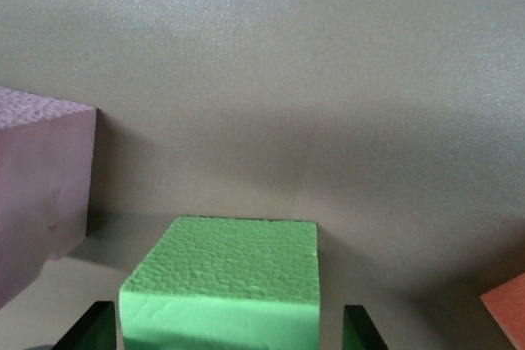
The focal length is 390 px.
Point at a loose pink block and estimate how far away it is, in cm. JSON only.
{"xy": [6, 193], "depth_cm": 11.7}
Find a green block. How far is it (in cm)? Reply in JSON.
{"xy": [222, 319], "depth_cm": 11.4}
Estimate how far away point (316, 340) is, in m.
0.113
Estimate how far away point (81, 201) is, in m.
0.166
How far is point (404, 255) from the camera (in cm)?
16.5
